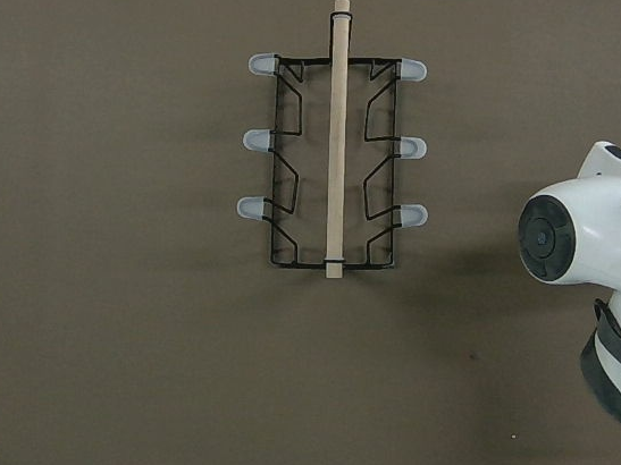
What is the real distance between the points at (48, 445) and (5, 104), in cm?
36.9
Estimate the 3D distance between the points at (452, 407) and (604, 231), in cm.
32.9
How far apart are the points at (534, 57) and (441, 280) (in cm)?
27.2
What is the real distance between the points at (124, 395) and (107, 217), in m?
0.19
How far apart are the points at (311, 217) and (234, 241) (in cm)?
8.8
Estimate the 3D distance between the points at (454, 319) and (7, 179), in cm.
51.0
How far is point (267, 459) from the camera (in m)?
0.82
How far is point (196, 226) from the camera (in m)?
0.85
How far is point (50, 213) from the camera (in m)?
0.85
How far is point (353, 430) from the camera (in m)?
0.82
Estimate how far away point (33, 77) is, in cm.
87.1
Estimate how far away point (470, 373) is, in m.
0.84
